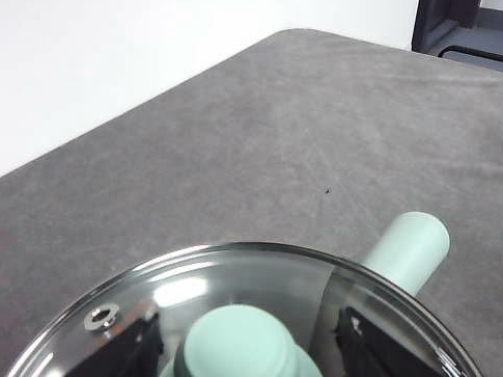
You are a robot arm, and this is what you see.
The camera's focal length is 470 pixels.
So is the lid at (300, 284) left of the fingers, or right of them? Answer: Right.
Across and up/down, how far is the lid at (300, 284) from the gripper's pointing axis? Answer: 20 millimeters to the right; 26 millimeters down.
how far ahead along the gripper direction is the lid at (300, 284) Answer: 68 millimeters.
